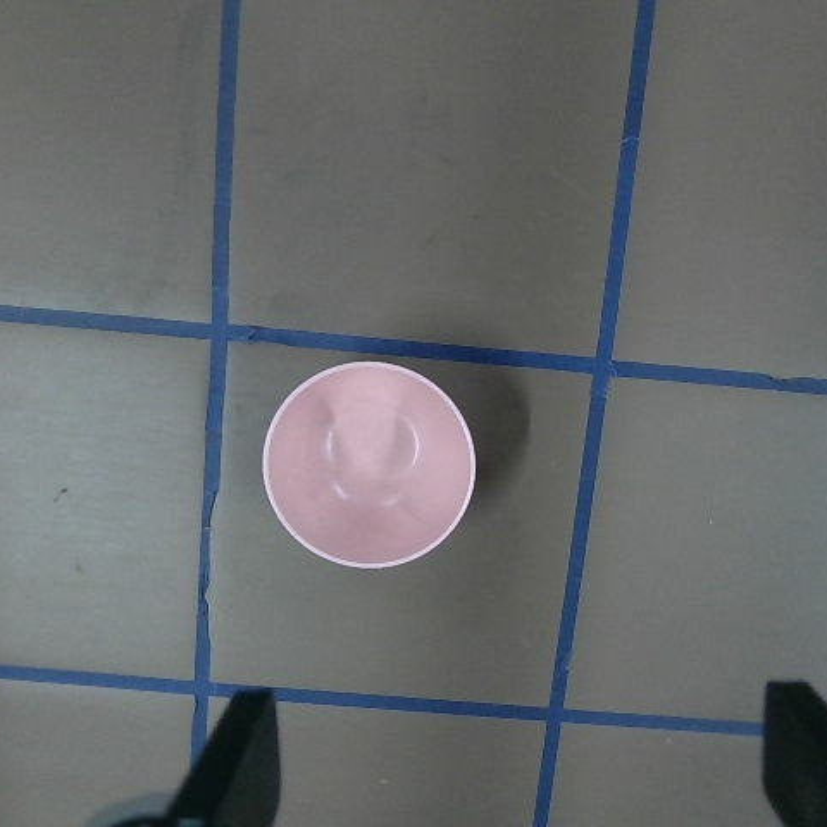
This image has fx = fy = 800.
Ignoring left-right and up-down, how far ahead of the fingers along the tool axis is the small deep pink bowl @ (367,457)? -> roughly 13.6 inches
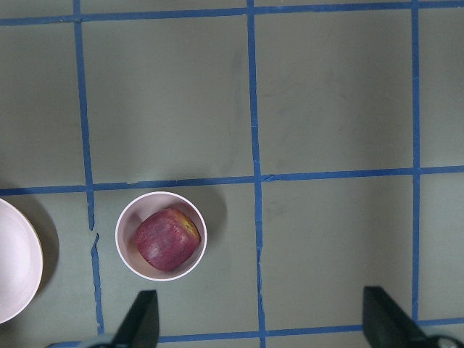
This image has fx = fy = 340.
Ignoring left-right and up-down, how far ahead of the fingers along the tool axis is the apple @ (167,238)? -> roughly 11.3 inches
